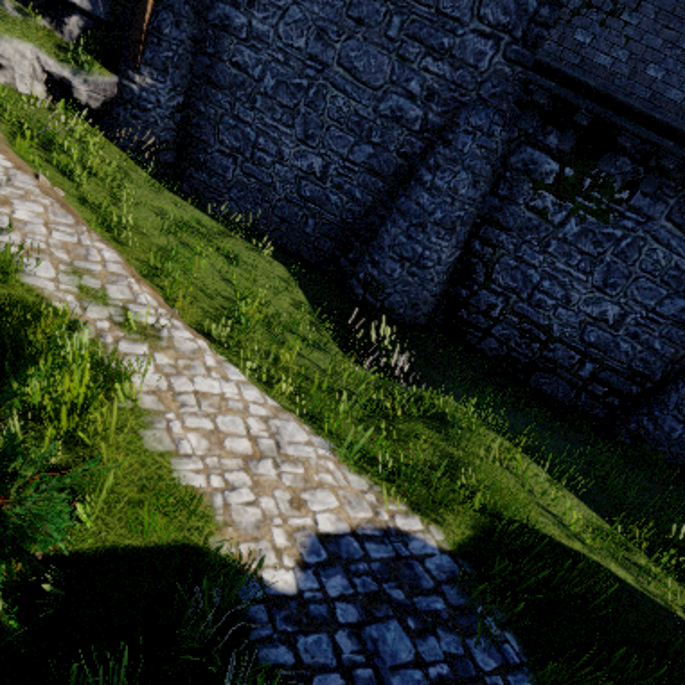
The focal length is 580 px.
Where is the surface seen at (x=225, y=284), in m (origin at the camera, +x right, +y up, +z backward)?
(-2.44, 1.13, -11.82)

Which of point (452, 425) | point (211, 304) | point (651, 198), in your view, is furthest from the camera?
point (651, 198)

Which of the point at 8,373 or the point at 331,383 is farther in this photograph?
the point at 331,383

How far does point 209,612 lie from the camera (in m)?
4.34

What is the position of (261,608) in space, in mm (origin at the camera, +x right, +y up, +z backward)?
(-712, -2335, -4727)

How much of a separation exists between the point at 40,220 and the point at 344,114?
941 cm

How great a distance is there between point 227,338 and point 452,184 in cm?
762

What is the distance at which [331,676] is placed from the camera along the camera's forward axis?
4.52 metres

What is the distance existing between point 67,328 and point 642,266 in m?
13.3

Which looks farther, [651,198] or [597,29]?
[651,198]

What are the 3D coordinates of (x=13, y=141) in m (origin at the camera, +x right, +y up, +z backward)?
(-6.69, 4.03, -11.56)

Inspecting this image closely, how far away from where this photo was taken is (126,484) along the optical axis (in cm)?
514

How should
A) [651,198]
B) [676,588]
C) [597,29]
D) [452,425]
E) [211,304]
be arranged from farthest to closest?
[651,198] → [597,29] → [211,304] → [452,425] → [676,588]

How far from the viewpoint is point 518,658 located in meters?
5.58

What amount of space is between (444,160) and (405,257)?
231 centimetres

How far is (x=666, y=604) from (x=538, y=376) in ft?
30.7

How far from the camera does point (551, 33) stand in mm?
13388

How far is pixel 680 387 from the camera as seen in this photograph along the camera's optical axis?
14.7m

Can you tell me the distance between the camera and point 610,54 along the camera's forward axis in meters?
13.2

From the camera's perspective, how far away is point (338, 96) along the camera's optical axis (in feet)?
50.9

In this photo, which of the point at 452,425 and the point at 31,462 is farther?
the point at 452,425

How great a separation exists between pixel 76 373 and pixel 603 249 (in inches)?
516

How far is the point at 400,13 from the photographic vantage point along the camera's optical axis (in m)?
14.5
